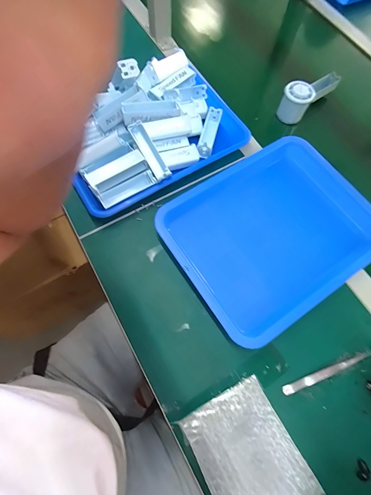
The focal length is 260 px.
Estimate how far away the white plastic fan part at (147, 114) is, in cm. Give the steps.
Endpoints: (122, 115), (179, 105)
True span ≈ 10.0 cm
Span in pixels = sqrt((179 - 122)^2 + (115 - 105)^2) = 58 px
Depth = focal length * true span / span in pixels = 260 * 10.0 / 58 = 44.8 cm
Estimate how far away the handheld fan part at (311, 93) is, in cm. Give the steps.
Endpoints: (280, 121), (335, 72)
True span ≈ 15.4 cm
Span in pixels = sqrt((335 - 280)^2 + (121 - 72)^2) = 74 px
Depth = focal length * true span / span in pixels = 260 * 15.4 / 74 = 54.1 cm
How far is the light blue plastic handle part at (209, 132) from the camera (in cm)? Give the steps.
Endpoints: (215, 108), (201, 158)
True span ≈ 9.8 cm
Span in pixels = sqrt((215 - 201)^2 + (158 - 108)^2) = 52 px
Depth = focal length * true span / span in pixels = 260 * 9.8 / 52 = 49.0 cm
